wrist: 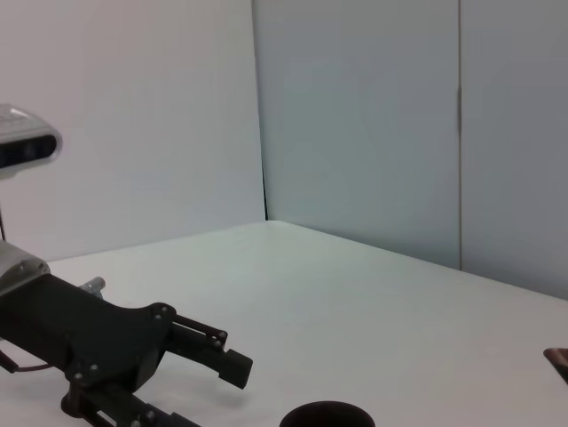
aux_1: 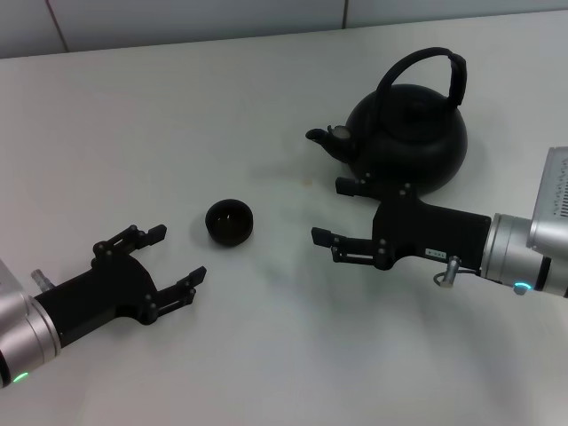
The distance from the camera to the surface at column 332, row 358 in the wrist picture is 429 mm.
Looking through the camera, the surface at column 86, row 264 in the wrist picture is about 734 mm away.
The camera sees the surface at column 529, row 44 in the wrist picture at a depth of 526 mm.
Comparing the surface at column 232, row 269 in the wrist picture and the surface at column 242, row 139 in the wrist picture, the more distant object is the surface at column 242, row 139 in the wrist picture.
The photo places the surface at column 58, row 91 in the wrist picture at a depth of 729 mm.
